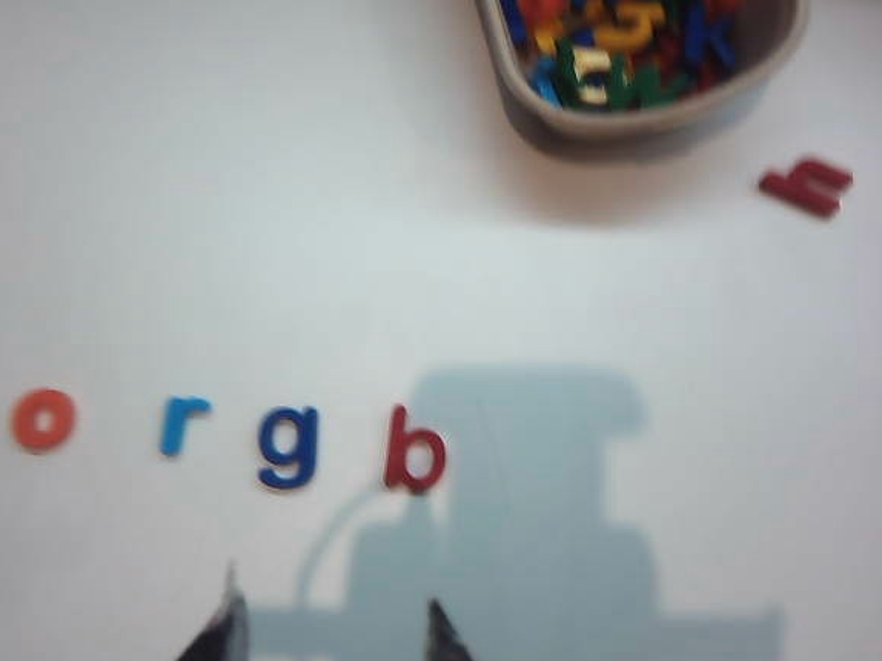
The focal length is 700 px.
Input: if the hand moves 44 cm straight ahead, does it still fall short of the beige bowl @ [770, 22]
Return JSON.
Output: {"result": false}
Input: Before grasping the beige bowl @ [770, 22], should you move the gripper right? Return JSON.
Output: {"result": true}
